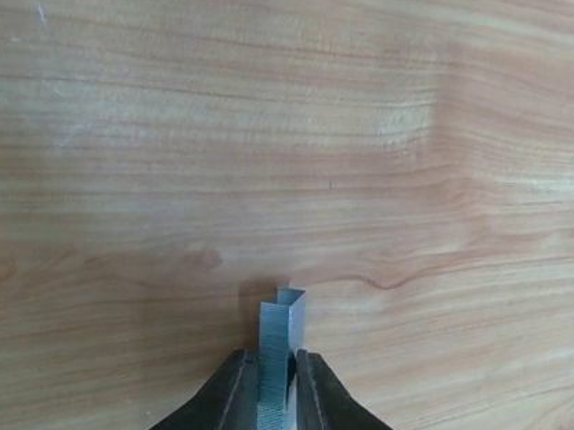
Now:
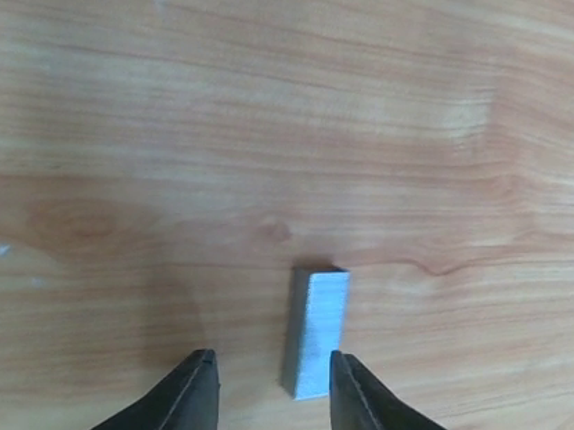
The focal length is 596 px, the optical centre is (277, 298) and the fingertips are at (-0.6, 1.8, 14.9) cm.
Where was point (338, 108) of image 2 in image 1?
[263, 120]
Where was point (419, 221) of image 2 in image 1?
[363, 234]
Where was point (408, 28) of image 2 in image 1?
[337, 28]
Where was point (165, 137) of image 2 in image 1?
[64, 165]
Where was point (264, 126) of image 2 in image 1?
[180, 145]
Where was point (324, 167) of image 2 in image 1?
[253, 186]
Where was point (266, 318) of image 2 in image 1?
[199, 352]
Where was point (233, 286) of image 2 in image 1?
[159, 322]
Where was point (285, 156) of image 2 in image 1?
[207, 177]
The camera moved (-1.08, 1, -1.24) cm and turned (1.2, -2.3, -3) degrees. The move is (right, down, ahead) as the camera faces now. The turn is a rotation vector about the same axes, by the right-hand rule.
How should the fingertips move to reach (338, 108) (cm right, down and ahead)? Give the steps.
Same point in image 1: (263, 120)
Lens distortion: small
Corrected for the turn = (263, 120) rotated by (-1.2, 2.3, 3) degrees = (296, 134)
Parallax in x = 296 - 338 = -42 px
Pixels from centre = 296 - 277 = 19 px
Depth = (focal length · move right - pixels from centre · move ahead) / parallax = (596 · (-1.08) - 19 · (-1.24)) / (-42) = (-643.68 - (-23.56)) / (-42) = -620.12 / (-42) = 14.8 cm
Right of the camera = (x - centre x) · depth / focal length = (338 - 277) · 14.8 / 596 = 1.5 cm
Down from the camera = (y - centre y) · depth / focal length = (108 - 298) · 14.8 / 596 = -4.7 cm
Offset = (right, down, depth) - fingertips = (1.5, -4.7, 14.8) - (-0.6, 1.8, 14.9) = (2.1, -6.5, -0.1) cm
Is that point where the fingertips would close? no
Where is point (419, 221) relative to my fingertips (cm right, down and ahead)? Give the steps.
Same point in image 1: (363, 234)
Lens distortion: small
Corrected for the turn = (363, 234) rotated by (-1.2, 2.3, 3) degrees = (390, 251)
Parallax in y = 251 - 221 = 30 px
Pixels from centre = 251 - 298 = -47 px
Depth = (focal length · move down - pixels from centre · move ahead) / parallax = (596 · 1 - (-47) · (-1.24)) / 30 = (596 - 58.28) / 30 = 537.72 / 30 = 17.9 cm
Right of the camera = (x - centre x) · depth / focal length = (419 - 277) · 17.9 / 596 = 4.3 cm
Down from the camera = (y - centre y) · depth / focal length = (221 - 298) · 17.9 / 596 = -2.3 cm
Offset = (right, down, depth) - fingertips = (4.3, -2.3, 17.9) - (-0.6, 1.8, 14.9) = (4.9, -4.1, 3.0) cm
Is that point where the fingertips would close? no
